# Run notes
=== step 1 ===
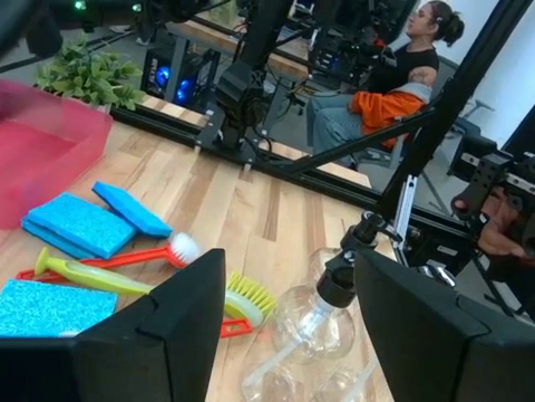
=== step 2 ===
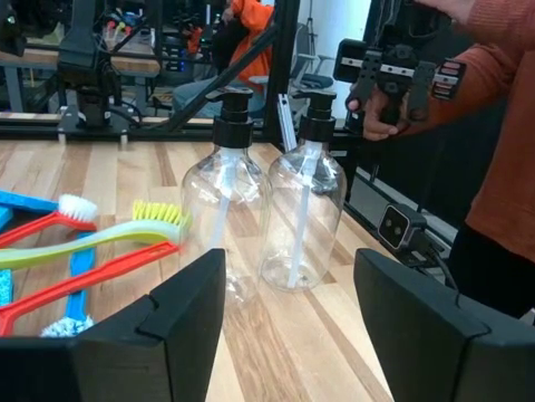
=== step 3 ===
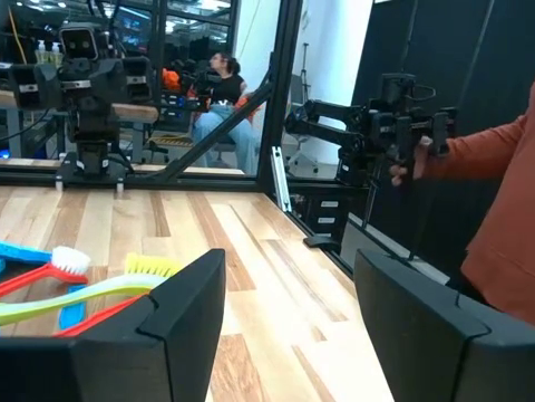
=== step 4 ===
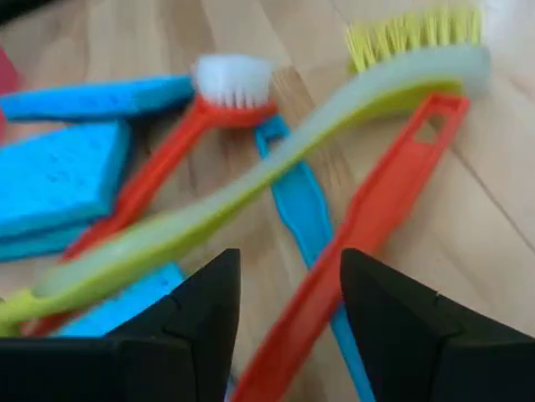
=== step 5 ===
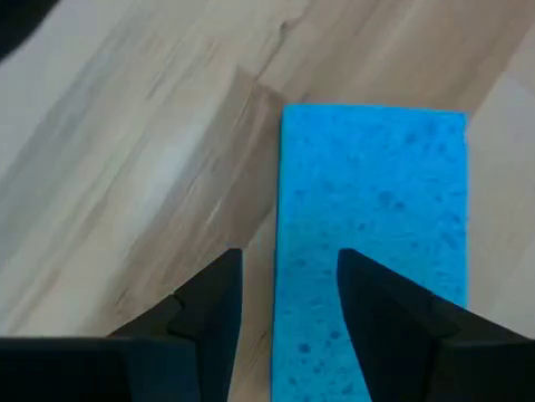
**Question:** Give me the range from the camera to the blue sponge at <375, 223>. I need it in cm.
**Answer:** ~11.8 cm

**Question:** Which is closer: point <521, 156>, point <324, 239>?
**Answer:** point <324, 239>

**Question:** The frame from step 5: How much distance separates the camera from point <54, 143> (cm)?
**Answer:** ~13.2 cm

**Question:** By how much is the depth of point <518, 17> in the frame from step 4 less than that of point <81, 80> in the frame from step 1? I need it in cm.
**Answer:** 36.9 cm

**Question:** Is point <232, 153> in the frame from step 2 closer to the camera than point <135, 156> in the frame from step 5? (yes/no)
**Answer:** no

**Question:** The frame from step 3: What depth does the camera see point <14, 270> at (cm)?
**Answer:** ~40.2 cm

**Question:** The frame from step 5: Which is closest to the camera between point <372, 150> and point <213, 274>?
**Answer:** point <213, 274>

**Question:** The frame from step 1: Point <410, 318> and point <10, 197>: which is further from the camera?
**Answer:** point <10, 197>

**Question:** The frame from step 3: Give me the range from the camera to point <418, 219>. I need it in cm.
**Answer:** ~250.2 cm

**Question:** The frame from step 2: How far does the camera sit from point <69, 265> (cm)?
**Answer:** ~35.7 cm

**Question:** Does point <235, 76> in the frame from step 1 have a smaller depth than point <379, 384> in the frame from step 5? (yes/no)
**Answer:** no

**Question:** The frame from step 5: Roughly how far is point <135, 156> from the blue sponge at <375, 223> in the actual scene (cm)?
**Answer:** ~8.9 cm

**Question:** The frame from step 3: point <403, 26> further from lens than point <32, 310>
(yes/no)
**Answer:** yes

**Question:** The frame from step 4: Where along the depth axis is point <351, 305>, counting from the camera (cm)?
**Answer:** ~9.7 cm

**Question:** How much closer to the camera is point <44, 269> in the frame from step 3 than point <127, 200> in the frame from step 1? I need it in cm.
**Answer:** 11.5 cm

